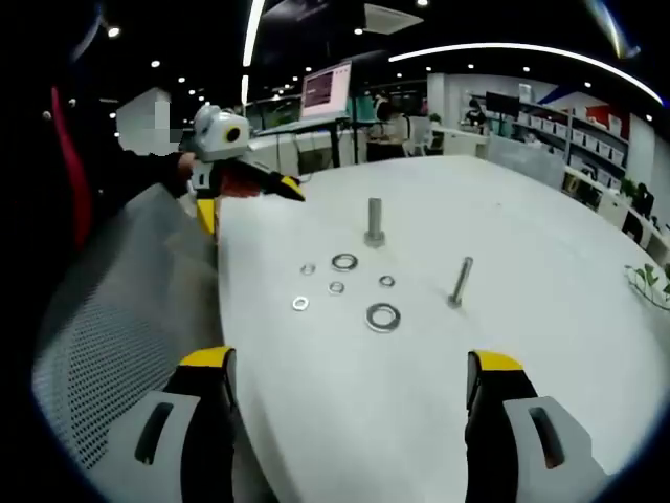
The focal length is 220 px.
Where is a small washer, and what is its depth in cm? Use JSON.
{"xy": [382, 306], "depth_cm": 22.5}
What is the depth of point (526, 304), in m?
0.20
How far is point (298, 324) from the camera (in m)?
0.21
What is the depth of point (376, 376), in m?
0.16
